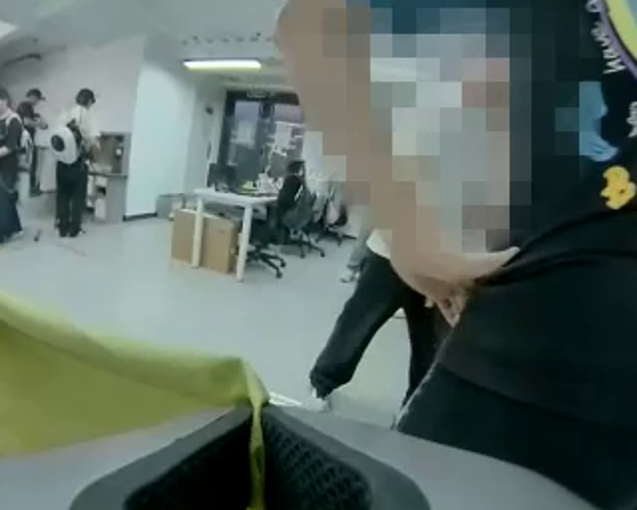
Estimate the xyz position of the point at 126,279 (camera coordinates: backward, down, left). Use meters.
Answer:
(-2.050, 0.195, 1.504)

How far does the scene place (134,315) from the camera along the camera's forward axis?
63.77 inches

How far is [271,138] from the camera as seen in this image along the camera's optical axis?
467.8 centimetres

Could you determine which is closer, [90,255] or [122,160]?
[90,255]

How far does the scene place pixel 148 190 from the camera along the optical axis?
157.77 inches

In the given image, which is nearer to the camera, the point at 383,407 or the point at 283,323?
the point at 383,407

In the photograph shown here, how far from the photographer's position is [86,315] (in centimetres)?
145.7

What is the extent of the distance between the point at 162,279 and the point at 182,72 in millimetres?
3669

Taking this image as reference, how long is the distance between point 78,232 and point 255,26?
10.860 ft

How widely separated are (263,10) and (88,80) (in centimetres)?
275.0

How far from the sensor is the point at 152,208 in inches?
164.58

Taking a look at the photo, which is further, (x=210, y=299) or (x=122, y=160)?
(x=122, y=160)

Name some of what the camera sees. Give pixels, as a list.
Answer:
- cloth (22, 375)

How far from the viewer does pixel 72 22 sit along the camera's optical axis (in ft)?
8.34

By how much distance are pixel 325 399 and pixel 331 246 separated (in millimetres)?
3348

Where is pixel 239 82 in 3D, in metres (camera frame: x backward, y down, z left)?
(-4.502, -2.901, 1.229)

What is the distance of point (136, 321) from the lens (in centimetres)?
156.7

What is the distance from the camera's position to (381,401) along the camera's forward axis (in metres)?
1.46
